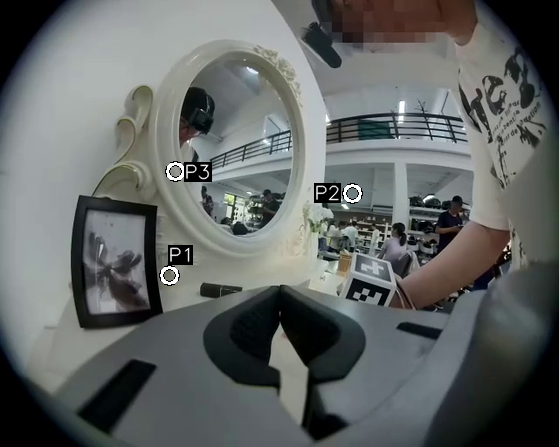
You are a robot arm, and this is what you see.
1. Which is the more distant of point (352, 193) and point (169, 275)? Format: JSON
{"value": "point (352, 193)"}
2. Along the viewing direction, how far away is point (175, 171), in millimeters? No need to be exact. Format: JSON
{"value_mm": 167}
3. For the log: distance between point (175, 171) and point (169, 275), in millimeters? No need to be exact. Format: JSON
{"value_mm": 175}
